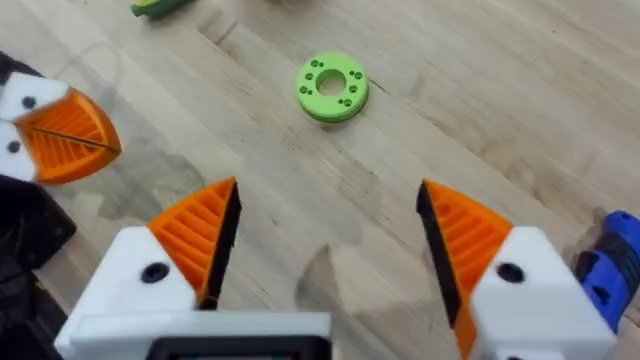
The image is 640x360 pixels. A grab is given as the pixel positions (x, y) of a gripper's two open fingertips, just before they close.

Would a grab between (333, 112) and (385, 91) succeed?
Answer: No

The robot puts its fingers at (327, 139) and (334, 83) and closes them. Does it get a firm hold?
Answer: Yes

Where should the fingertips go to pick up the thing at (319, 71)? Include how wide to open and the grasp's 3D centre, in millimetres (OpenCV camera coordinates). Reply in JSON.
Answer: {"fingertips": [[332, 94], [335, 49]], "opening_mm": 63, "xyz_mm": [12, -131, 466]}

